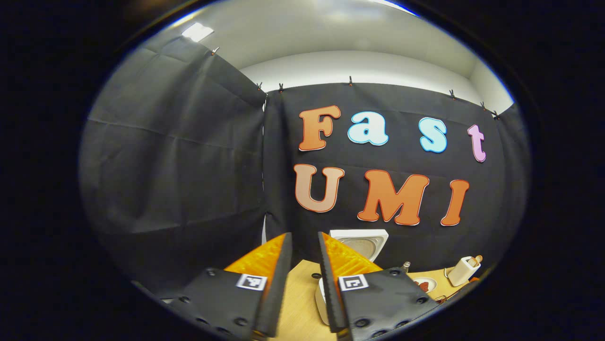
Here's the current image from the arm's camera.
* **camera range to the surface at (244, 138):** 35.4 in
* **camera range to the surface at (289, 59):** 43.9 in
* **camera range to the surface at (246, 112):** 35.9 in
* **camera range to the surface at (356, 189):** 30.9 in
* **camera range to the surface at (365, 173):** 30.3 in
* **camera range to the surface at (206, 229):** 23.1 in
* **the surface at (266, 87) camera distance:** 47.0 in
